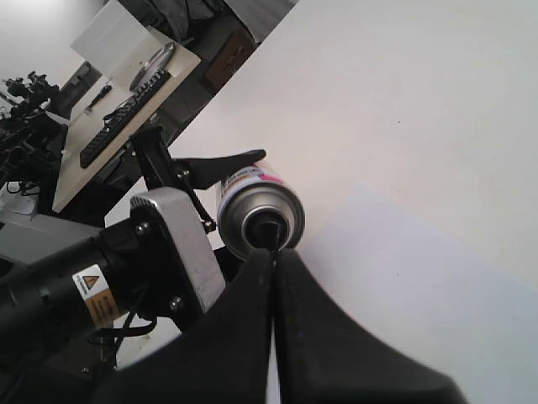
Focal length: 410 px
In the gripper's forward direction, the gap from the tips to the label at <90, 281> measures 118 mm.
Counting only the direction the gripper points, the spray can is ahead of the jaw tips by 143 mm.
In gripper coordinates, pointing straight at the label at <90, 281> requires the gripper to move down.
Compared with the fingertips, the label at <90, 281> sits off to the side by 108 mm left.
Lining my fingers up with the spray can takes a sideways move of 5 mm left.
